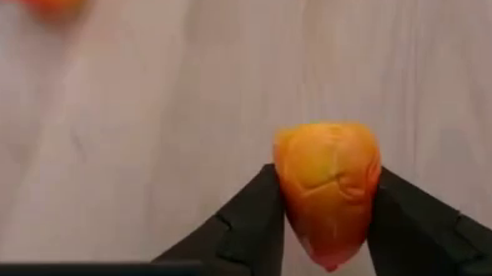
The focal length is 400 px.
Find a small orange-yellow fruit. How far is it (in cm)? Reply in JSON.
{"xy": [326, 177], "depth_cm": 8.9}
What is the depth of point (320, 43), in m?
0.16
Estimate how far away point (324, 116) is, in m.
0.15
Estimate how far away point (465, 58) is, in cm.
15.9
